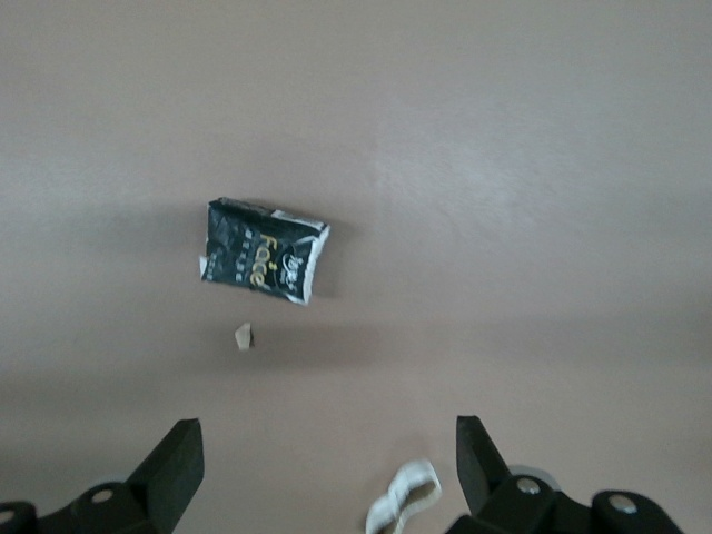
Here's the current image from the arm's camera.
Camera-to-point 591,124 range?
29 cm.
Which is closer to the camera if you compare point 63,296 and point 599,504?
Point 599,504.
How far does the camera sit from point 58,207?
30 cm.
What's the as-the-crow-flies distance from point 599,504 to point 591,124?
27 cm.
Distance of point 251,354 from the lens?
32 cm.
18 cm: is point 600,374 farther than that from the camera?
Yes.
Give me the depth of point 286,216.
28 cm.
